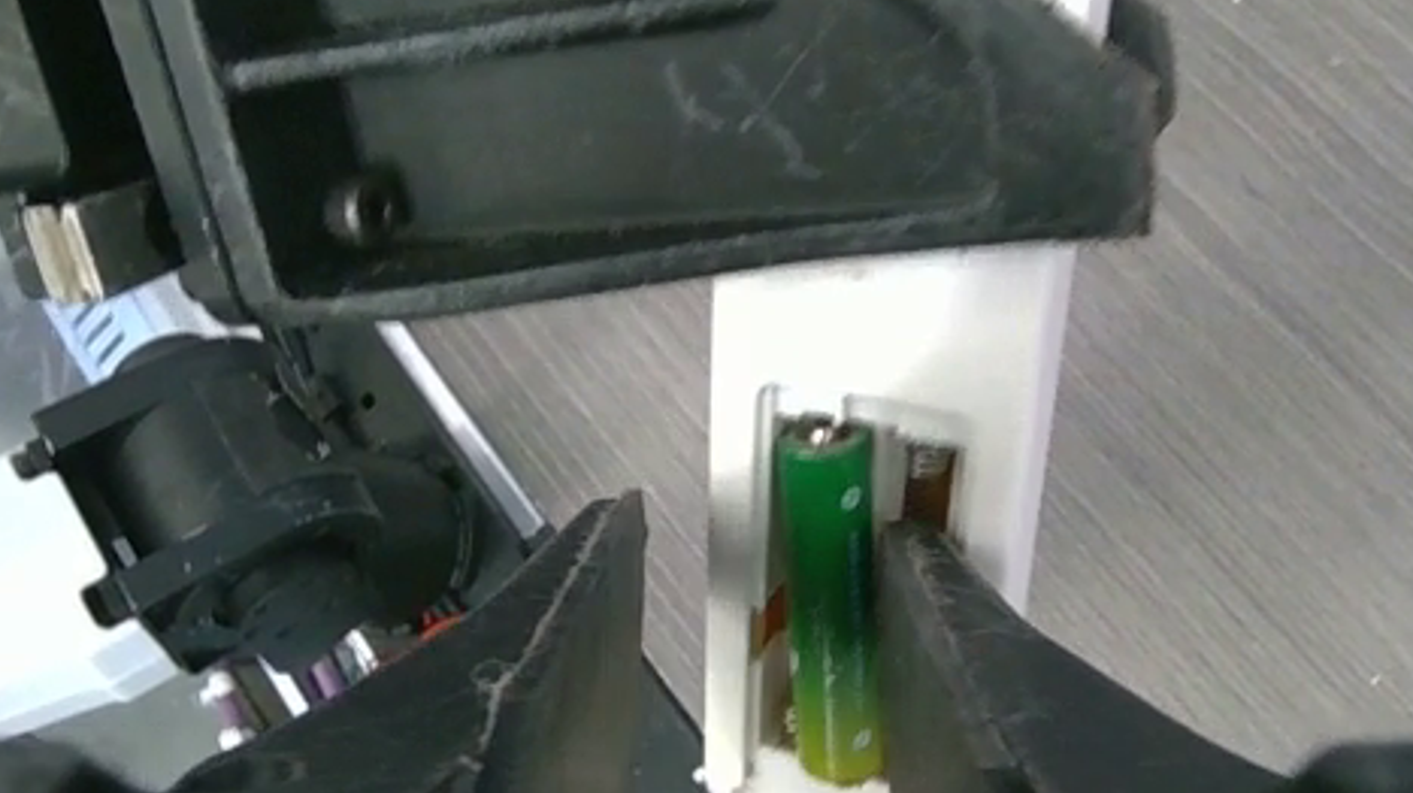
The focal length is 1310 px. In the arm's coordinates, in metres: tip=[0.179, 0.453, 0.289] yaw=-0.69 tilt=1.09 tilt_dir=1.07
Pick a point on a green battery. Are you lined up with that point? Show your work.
Green battery: pixel (824, 449)
Spot straight below the gripper: (755, 539)
Gap right in the image ≈ 0.012 m
Gap up in the image ≈ 0.009 m
Image right, in the arm's axes = (cos(yaw), sin(yaw)) = (cos(-0.69), sin(-0.69)) = (0.771, -0.637)
Image up, in the arm's axes = (-sin(yaw), cos(yaw)) = (0.637, 0.771)
Move = gap right × image right + gap up × image up = 0.012 × (0.771, -0.637) + 0.009 × (0.637, 0.771) = (0.015, -0.001) m
Goal = tip + move = (0.179, 0.453) + (0.015, -0.001) = (0.194, 0.452) m
Length of the move = √(0.015² + (-0.001)²) = 0.015 m
Lined up (within 0.02 m)? 0.015 < 0.02, so yes
